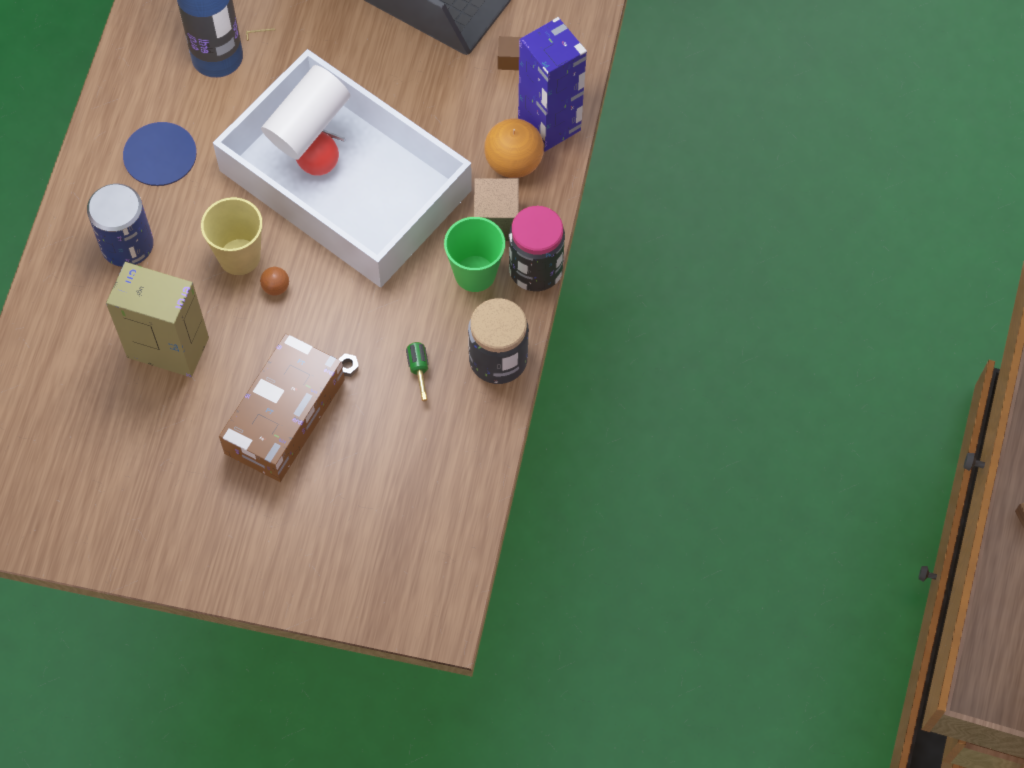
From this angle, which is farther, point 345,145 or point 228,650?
point 228,650

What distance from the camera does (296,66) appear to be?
9.162 feet

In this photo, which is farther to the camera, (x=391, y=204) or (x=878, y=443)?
(x=878, y=443)

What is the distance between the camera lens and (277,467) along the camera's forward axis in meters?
2.563

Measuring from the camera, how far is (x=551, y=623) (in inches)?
133.54

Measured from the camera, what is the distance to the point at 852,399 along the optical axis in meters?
3.575

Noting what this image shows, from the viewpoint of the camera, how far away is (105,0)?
3928mm

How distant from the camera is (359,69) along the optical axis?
288.1cm

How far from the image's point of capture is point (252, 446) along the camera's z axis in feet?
8.405

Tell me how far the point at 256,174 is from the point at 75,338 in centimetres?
33.4

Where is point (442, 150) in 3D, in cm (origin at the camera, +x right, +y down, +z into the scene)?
(-9.7, -32.5, 274.1)

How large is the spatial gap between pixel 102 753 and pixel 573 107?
1.370 metres

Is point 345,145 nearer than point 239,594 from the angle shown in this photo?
No

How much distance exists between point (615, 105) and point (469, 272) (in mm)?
1271

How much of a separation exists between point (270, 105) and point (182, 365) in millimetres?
415

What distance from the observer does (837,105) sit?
383.9 cm

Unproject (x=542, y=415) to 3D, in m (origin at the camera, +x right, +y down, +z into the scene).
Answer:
(0.055, 0.057, 3.556)
